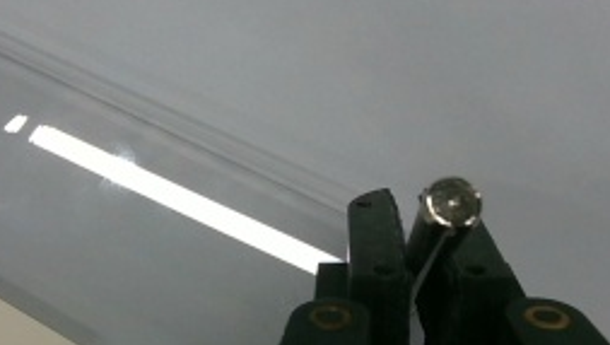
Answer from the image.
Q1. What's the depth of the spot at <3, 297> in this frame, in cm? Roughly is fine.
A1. I'd estimate 12 cm.

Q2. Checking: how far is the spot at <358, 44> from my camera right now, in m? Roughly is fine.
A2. About 0.14 m from the camera.

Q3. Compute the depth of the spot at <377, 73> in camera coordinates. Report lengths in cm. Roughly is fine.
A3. 14 cm or so.

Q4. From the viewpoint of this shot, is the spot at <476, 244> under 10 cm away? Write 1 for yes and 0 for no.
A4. 1

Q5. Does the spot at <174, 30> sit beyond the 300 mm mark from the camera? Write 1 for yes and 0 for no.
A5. 0

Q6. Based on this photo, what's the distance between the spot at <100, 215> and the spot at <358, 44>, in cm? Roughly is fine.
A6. My estimate is 8 cm.

